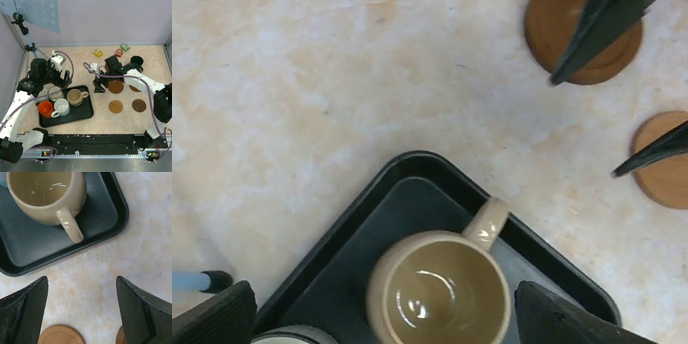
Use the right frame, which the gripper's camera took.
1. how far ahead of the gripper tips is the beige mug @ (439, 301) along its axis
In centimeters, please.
9.8
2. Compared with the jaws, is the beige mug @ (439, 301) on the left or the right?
right
